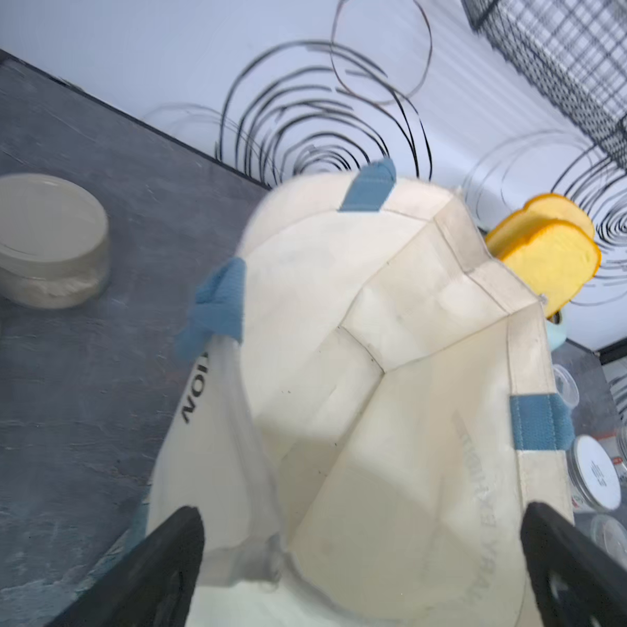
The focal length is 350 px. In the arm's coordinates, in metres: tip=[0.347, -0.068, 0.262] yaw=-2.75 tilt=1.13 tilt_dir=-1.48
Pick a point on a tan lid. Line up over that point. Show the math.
Tan lid: at (37, 229)
Where the gripper would land: (186, 547)
Gap right in the picture: about -0.161 m
Gap up in the picture: about 0.184 m
Picture right, in the arm's axes = (cos(yaw), sin(yaw)) = (cos(-2.75), sin(-2.75)) = (-0.924, -0.382)
Picture up, in the arm's axes = (-sin(yaw), cos(yaw)) = (0.382, -0.924)
Move = gap right * picture right + gap up * picture up = -0.161 * (-0.924, -0.382) + 0.184 * (0.382, -0.924) = (0.219, -0.109) m
Goal = tip + move = (0.347, -0.068) + (0.219, -0.109) = (0.566, -0.177) m
Distance to move = sqrt(0.219^2 + (-0.109)^2) = 0.245 m
Lined up already (within 0.02 m)? 0.245 >= 0.02, so no
